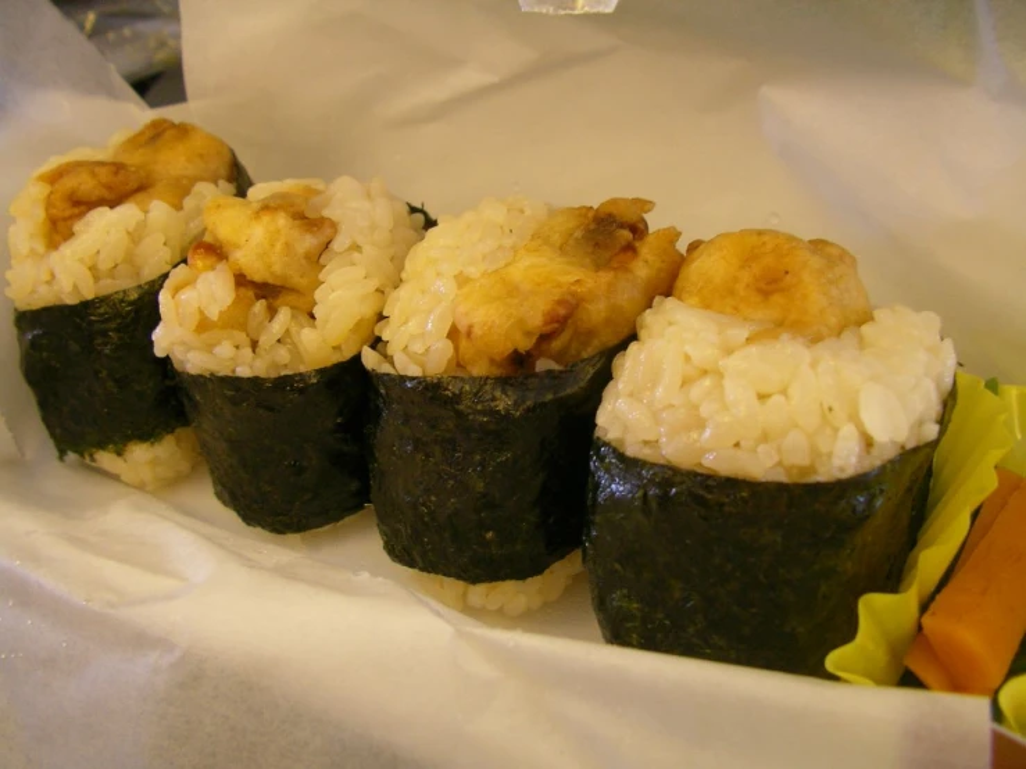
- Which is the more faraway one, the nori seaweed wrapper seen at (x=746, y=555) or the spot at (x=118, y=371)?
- the spot at (x=118, y=371)
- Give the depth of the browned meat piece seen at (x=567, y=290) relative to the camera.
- 24.2 cm
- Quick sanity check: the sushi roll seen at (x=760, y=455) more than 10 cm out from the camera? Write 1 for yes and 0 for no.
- 1
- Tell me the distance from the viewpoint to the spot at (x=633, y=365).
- 23.0 cm
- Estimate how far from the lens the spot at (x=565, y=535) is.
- 25.9 cm
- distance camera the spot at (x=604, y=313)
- 24.3 cm
